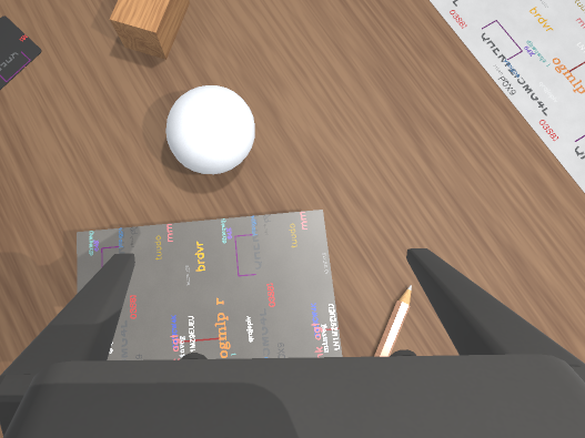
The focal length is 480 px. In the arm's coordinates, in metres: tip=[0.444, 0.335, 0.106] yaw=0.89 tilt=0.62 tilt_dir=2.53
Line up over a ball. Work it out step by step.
Ball: at (210, 130)
Going straight down, the gripper lands at: (263, 278)
Offset right in the image ≈ -0.033 m
Offset up in the image ≈ 0.098 m
Image right, in the arm's axes = (cos(yaw), sin(yaw)) = (cos(0.89), sin(0.89)) = (0.629, 0.777)
Image up, in the arm's axes = (-sin(yaw), cos(yaw)) = (-0.777, 0.629)
Move = offset right · image right + offset up · image up = -0.033 · (0.629, 0.777) + 0.098 · (-0.777, 0.629) = (-0.097, 0.036) m
New position = tip + move = (0.444, 0.335) + (-0.097, 0.036) = (0.347, 0.371) m
Length of the move = √((-0.097)² + 0.036²) = 0.103 m
Lined up to begin with (within 0.02 m)? 0.103 ≥ 0.02, so no
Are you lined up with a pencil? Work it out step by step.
Pencil: at (394, 325)
Going straight down, the gripper lands at: (263, 278)
Offset right in the image ≈ 0.093 m
Offset up in the image ≈ -0.034 m
Image right, in the arm's axes = (cos(yaw), sin(yaw)) = (cos(0.89), sin(0.89)) = (0.629, 0.777)
Image up, in the arm's axes = (-sin(yaw), cos(yaw)) = (-0.777, 0.629)
Move = offset right · image right + offset up · image up = 0.093 · (0.629, 0.777) + (-0.034) · (-0.777, 0.629) = (0.085, 0.051) m
New position = tip + move = (0.444, 0.335) + (0.085, 0.051) = (0.529, 0.386) m
Length of the move = √(0.085² + 0.051²) = 0.099 m
Lined up (within 0.02 m)? 0.099 ≥ 0.02, so no
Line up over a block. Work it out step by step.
Block: at (151, 8)
Going straight down, the gripper lands at: (263, 278)
Offset right in the image ≈ -0.081 m
Offset up in the image ≈ 0.208 m
Image right, in the arm's axes = (cos(yaw), sin(yaw)) = (cos(0.89), sin(0.89)) = (0.629, 0.777)
Image up, in the arm's axes = (-sin(yaw), cos(yaw)) = (-0.777, 0.629)
Move = offset right · image right + offset up · image up = -0.081 · (0.629, 0.777) + 0.208 · (-0.777, 0.629) = (-0.213, 0.068) m
New position = tip + move = (0.444, 0.335) + (-0.213, 0.068) = (0.231, 0.403) m
Length of the move = √((-0.213)² + 0.068²) = 0.224 m
Lined up to begin with (within 0.02 m)? 0.224 ≥ 0.02, so no
